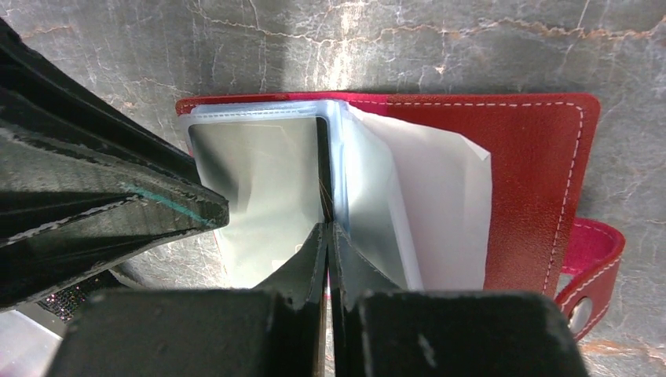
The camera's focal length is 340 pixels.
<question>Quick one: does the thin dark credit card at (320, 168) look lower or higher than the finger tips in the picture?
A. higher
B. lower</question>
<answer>A</answer>
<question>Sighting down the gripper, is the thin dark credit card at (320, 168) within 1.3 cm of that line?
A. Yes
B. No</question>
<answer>B</answer>
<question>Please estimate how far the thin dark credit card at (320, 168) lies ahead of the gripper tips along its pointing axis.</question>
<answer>9 mm.</answer>
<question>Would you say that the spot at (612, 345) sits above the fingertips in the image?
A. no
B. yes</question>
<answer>A</answer>
